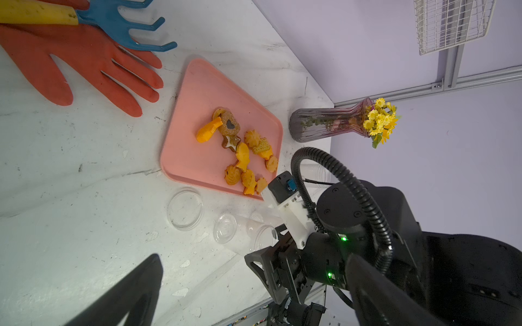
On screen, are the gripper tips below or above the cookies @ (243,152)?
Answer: below
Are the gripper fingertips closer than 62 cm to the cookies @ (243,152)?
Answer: yes
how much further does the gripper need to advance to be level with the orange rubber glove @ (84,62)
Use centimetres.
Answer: roughly 18.8 cm
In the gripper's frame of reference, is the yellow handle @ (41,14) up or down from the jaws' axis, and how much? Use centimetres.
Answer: up 13.0 cm
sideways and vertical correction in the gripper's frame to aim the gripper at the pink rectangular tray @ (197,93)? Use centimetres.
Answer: left 11.2 cm, up 3.8 cm
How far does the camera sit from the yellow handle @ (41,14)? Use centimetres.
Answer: roughly 19.3 cm
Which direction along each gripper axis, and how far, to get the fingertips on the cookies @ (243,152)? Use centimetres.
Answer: left 3.0 cm, down 8.2 cm, forward 31.5 cm
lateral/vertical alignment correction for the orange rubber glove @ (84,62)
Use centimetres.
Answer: left 21.0 cm, up 8.8 cm
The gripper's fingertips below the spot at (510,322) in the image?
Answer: no
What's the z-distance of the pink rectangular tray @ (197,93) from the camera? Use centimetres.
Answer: roughly 34.9 cm
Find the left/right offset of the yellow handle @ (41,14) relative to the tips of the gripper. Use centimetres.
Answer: left 22.8 cm
